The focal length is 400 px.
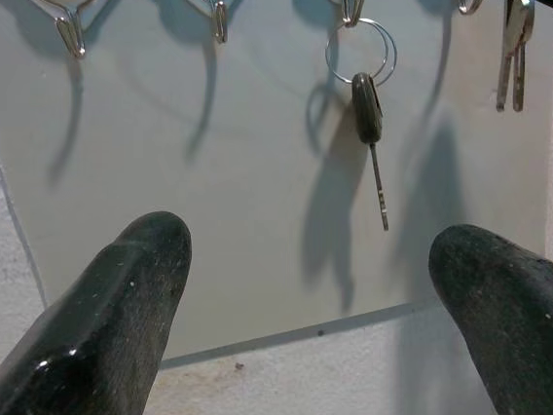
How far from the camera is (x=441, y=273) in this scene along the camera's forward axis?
9.8 cm

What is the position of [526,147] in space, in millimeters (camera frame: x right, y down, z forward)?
(148, -36, 232)

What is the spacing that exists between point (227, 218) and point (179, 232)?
11.3 cm

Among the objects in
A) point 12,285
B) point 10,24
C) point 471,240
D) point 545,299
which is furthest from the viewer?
point 12,285

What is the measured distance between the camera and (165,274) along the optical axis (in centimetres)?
8.5

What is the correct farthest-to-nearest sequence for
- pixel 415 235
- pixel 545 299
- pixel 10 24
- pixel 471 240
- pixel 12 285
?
pixel 415 235, pixel 12 285, pixel 10 24, pixel 471 240, pixel 545 299

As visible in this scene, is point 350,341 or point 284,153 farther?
point 350,341

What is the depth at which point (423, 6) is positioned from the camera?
198mm

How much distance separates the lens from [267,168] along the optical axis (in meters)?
0.20

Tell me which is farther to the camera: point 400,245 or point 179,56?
point 400,245

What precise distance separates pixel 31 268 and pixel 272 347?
0.14 m

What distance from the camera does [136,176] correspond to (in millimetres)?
194

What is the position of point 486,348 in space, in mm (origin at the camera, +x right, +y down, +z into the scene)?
(42, 28, 80)

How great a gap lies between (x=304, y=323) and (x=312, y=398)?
0.06 meters

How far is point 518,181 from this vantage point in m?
0.24

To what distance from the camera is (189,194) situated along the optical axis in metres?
0.20

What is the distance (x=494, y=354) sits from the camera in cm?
7.7

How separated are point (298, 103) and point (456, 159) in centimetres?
9.8

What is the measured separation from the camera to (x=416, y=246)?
0.24 meters

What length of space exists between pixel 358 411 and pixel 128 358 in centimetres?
24.1

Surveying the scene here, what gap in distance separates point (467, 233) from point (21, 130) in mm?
186

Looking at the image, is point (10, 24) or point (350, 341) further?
point (350, 341)

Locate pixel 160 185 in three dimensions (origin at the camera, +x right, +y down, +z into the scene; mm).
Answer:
(-57, -11, 197)
